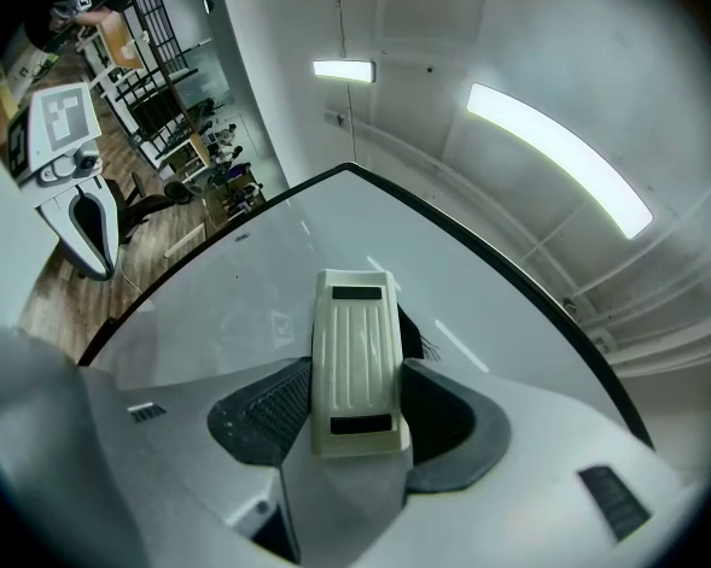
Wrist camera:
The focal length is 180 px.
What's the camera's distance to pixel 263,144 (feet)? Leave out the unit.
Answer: 11.4
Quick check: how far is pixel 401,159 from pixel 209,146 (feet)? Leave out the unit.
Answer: 15.0
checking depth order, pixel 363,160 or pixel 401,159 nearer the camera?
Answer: pixel 401,159
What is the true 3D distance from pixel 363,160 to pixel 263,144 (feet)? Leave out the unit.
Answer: 8.6
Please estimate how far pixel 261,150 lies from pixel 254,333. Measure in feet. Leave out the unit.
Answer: 17.3
